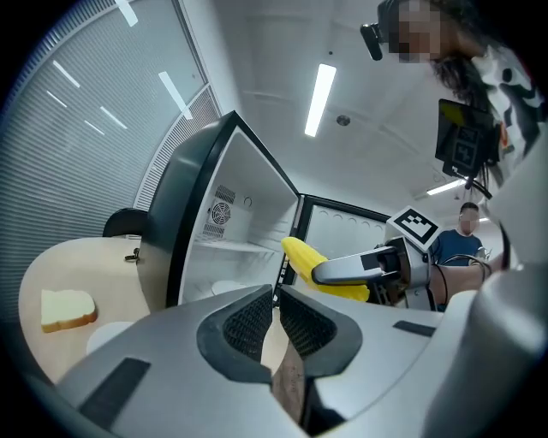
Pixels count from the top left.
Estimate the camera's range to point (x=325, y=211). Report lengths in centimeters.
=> Approx. 48.4 centimeters.
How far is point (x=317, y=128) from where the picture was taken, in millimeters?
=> Approx. 1780 millimeters.
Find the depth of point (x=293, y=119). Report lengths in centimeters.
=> Approx. 230.3 centimeters.
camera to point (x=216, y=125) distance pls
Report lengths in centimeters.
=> Approx. 20.7 centimeters.
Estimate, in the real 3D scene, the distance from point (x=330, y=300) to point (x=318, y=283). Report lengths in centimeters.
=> Approx. 6.2 centimeters.
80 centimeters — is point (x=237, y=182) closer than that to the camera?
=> Yes.
